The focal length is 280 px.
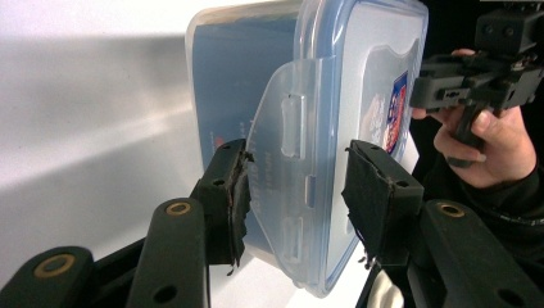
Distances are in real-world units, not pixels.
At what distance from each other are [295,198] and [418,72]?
0.205 metres

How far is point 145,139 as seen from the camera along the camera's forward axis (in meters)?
0.139

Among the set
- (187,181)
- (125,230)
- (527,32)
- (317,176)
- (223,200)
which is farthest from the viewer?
(527,32)

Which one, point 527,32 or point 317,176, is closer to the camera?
point 317,176

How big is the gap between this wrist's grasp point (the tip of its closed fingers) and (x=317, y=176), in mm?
16

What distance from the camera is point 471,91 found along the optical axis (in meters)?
0.217

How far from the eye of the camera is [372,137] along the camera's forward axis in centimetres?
18.5

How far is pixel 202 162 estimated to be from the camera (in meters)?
0.158

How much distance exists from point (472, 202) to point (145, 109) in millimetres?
352

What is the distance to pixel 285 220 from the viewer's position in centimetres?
12.1

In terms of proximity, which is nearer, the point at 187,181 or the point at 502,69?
the point at 187,181

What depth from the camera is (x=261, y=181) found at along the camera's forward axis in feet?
0.402

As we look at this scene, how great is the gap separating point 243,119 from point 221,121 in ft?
0.059

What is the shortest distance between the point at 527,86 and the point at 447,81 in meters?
0.074

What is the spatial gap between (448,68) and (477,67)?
23mm

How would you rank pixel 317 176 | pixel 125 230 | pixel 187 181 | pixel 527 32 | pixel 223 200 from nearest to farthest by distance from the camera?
pixel 223 200
pixel 317 176
pixel 125 230
pixel 187 181
pixel 527 32

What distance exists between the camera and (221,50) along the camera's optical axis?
11.6 cm

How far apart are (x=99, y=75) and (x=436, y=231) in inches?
5.87

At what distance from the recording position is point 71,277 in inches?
2.04

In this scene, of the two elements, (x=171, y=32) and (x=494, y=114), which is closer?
(x=171, y=32)

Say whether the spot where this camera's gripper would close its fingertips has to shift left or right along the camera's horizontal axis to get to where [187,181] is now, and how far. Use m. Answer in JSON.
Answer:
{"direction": "left", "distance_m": 0.055}

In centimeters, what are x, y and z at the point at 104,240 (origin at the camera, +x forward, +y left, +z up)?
(11.3, 6.9, -3.5)

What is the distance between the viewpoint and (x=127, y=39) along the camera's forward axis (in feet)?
0.486

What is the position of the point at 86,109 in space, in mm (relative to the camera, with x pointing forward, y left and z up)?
(124, 83, 20)

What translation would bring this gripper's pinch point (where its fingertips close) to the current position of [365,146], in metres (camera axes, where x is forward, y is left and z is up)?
(-0.010, -0.025, 0.010)

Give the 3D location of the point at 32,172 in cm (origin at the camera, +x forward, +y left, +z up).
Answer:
(10.4, 9.0, -0.7)

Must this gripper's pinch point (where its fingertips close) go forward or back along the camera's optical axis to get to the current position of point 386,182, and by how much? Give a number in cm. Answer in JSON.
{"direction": "back", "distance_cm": 3.6}
